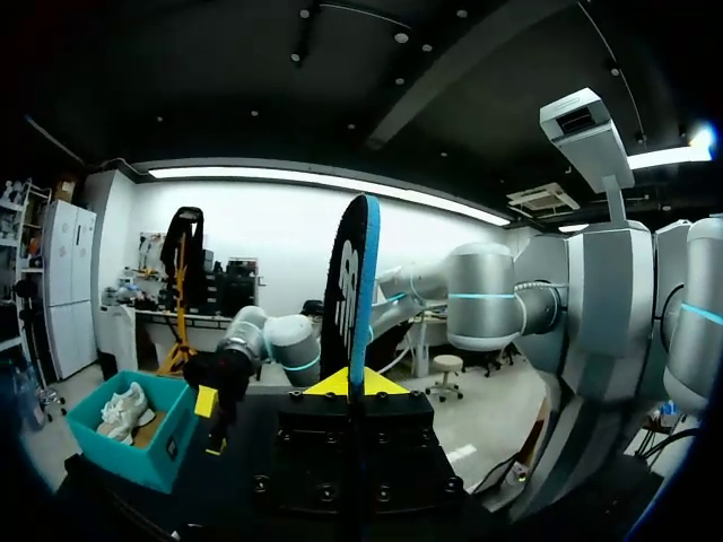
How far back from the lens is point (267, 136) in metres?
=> 2.58
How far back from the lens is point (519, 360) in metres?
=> 3.18
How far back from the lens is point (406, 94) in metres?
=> 1.72
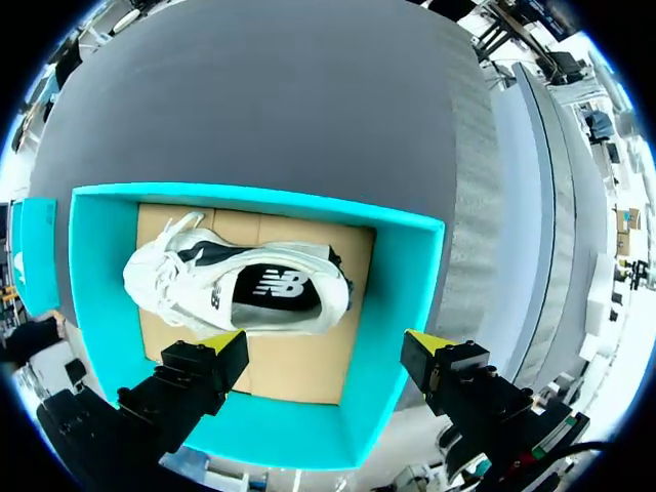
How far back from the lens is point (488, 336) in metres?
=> 0.35
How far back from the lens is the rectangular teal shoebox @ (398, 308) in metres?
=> 0.18
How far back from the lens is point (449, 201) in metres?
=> 0.29
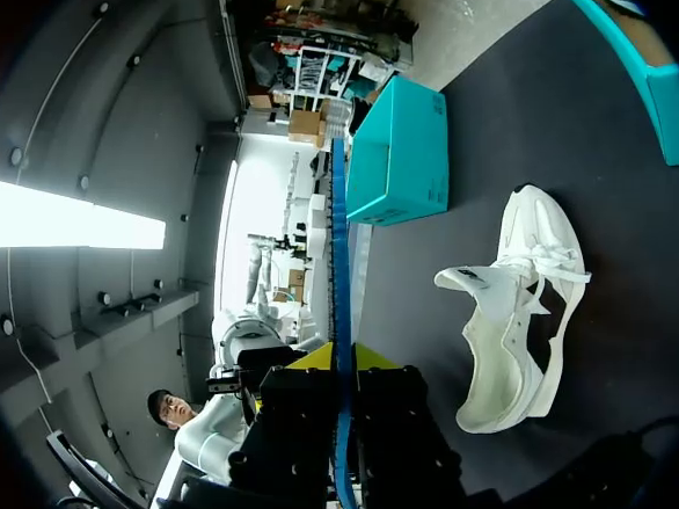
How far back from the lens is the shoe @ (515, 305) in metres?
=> 0.18
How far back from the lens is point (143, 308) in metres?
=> 2.49
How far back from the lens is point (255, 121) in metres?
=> 4.47
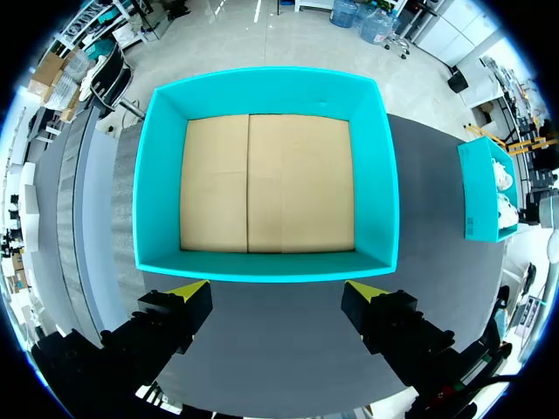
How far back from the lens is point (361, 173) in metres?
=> 0.31
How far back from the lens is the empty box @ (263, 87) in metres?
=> 0.26
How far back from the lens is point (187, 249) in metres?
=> 0.34
